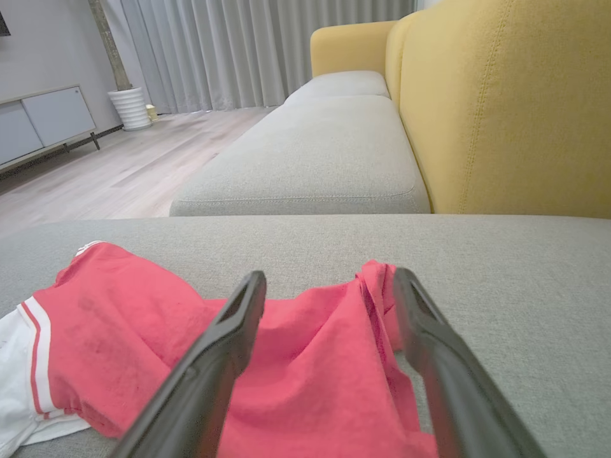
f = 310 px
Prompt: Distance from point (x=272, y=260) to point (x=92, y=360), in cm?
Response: 18.8cm

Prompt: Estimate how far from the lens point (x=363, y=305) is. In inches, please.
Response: 8.5in

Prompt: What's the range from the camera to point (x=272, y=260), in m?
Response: 0.361m

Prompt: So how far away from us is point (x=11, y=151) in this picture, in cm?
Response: 207.7cm

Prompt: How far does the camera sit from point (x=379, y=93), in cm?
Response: 163.1cm

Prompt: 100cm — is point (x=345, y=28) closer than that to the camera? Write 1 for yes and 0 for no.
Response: 0

